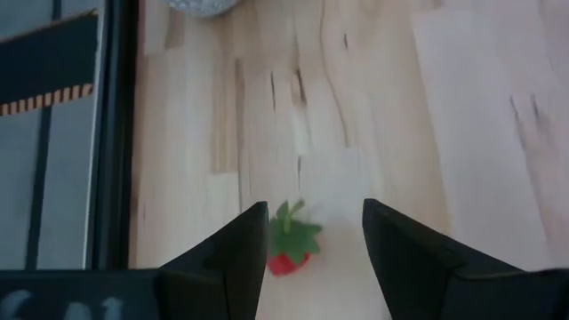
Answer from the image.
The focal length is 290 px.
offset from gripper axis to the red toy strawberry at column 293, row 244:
left: 0.007 m and down: 0.039 m
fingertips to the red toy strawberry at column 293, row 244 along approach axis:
0.034 m
